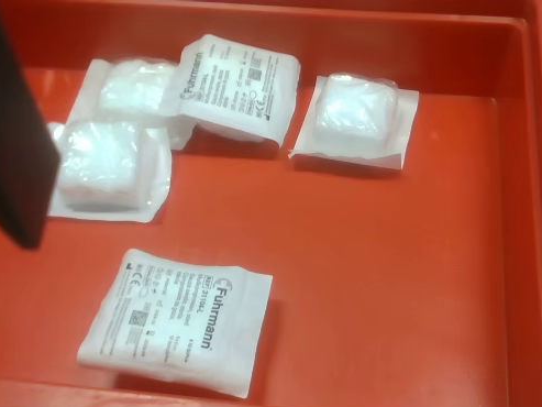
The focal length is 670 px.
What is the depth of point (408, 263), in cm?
39.4
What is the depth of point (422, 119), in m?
0.454
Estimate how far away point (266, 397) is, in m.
0.353
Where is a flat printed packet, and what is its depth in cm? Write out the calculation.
Location: (180, 321)
Endpoints: (102, 302), (259, 336)
Size in the image = √((259 − 102)² + (336 − 302)²) = 161 px
True size ≈ 8.4 cm
Depth = focal length × true size / size in the image = 670 × 8.4 / 161 = 35.0 cm
